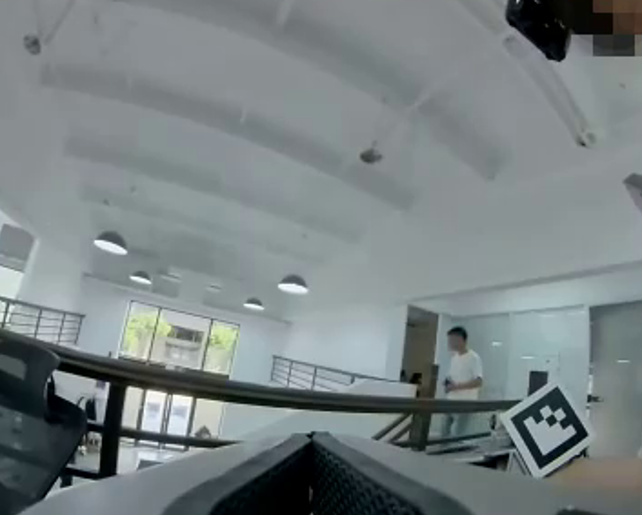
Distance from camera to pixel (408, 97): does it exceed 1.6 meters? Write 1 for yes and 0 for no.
1

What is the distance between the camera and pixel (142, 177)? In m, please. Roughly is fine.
~4.3 meters

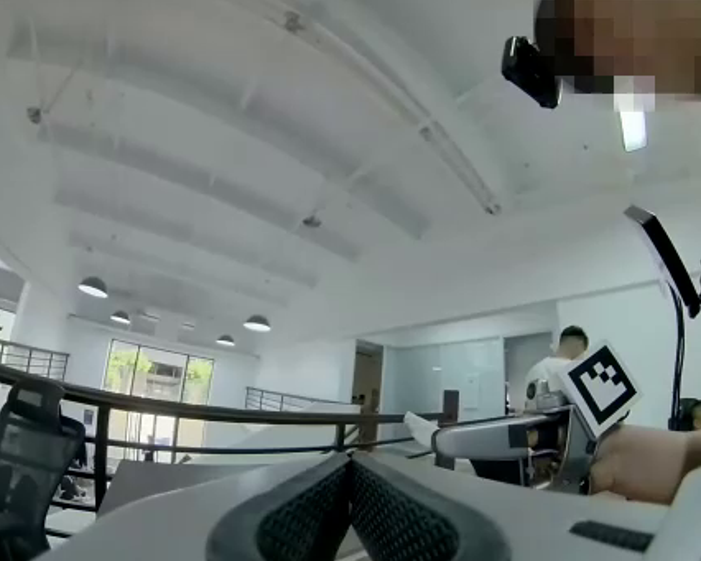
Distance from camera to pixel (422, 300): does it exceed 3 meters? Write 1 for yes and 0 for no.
1

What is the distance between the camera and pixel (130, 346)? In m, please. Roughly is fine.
~5.4 meters

